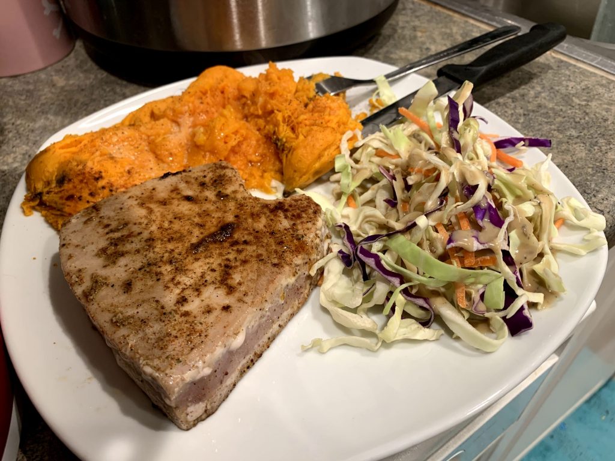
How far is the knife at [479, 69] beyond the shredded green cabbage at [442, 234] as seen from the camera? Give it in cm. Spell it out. Eight centimetres
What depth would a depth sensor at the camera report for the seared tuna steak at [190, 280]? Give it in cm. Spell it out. Thirty centimetres
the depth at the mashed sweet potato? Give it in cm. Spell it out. Thirty-nine centimetres
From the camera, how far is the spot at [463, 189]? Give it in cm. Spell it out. Thirty-four centimetres
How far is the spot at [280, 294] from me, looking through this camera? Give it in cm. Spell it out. Thirty-one centimetres
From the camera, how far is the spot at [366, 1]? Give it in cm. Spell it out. Forty-five centimetres
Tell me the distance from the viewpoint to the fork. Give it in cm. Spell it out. Forty-four centimetres
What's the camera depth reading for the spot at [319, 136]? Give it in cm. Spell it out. Thirty-eight centimetres
